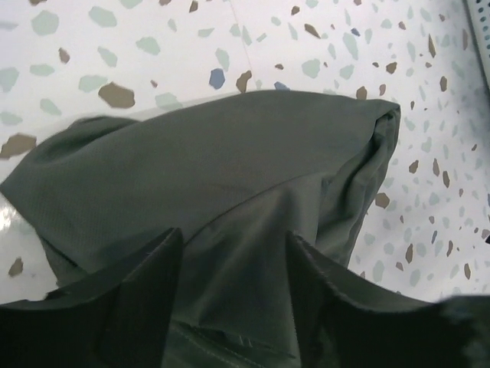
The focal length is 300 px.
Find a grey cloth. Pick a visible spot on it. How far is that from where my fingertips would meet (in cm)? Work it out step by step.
Where the fingertips would meet: at (233, 236), depth: about 14.8 cm
Grey cloth: at (240, 170), depth: about 19.3 cm
Forward = object depth - fingertip depth = 19.3 - 14.8 = 4.5 cm
Right of the fingertips: about 0.2 cm
Down from the fingertips: about -3.5 cm
Total distance = sqrt(forward^2 + right^2 + down^2) = sqrt(4.5^2 + 0.2^2 + (-3.5)^2) = 5.7 cm
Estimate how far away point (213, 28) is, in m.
0.219
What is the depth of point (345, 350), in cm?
6.0
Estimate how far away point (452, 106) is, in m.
0.356
